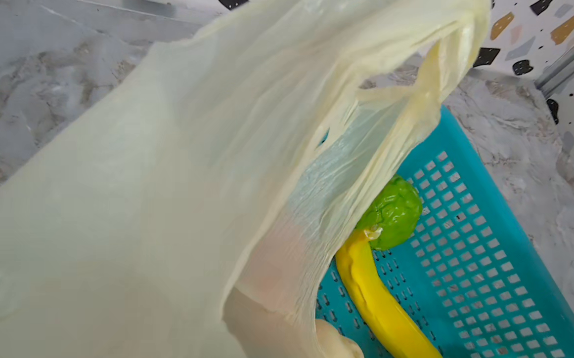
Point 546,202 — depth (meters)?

It's about 0.449 metres away.

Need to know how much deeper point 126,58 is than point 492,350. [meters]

Point 126,58 is farther by 0.088 metres.

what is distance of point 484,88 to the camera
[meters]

0.527 metres.

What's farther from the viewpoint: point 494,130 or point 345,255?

It would be point 494,130.

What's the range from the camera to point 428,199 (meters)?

I'd say 0.311 metres.

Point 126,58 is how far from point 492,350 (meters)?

About 0.435 metres.

